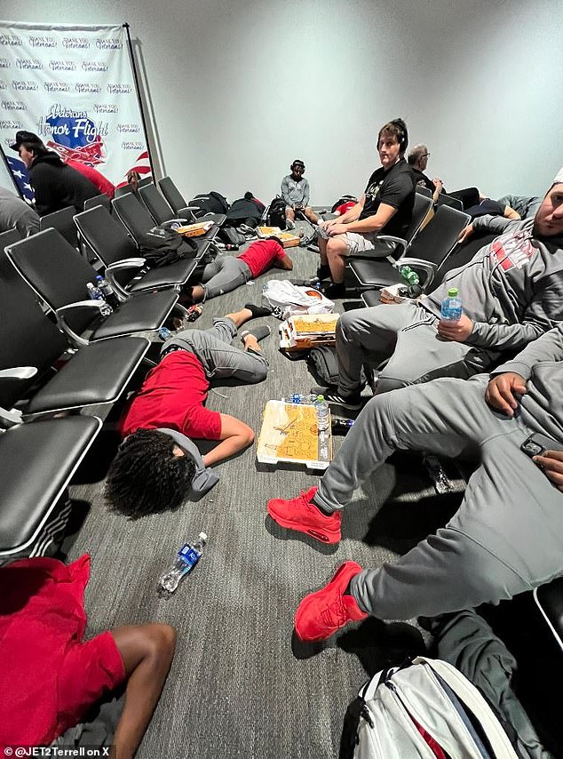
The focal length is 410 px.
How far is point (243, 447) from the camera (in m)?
1.599
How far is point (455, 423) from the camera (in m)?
1.127
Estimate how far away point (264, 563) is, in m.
1.278
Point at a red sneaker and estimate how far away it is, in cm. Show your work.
Position in the image: (329, 607)
Endpoints: (302, 640), (360, 567)
Size in the image = √((360 − 302)² + (640 − 567)²) = 93 px
Physical size ≈ 24.8 cm
Distance from the camera = focal length × physical size / size in the image = 410 × 24.8 / 93 = 109.3 cm
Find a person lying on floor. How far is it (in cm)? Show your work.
Position in the image: (184, 417)
Endpoints: (127, 515), (249, 305)
Size in the image = √((249 − 127)² + (515 − 305)²) = 243 px
Physical size ≈ 88.7 cm
Distance from the camera = focal length × physical size / size in the image = 410 × 88.7 / 243 = 149.7 cm
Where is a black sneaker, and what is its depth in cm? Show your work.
Position in the image: (337, 397)
Endpoints: (311, 387), (360, 405)
Size in the image = √((360 − 311)² + (405 − 387)²) = 52 px
Physical size ≈ 23.2 cm
Distance from the camera = focal length × physical size / size in the image = 410 × 23.2 / 52 = 182.9 cm
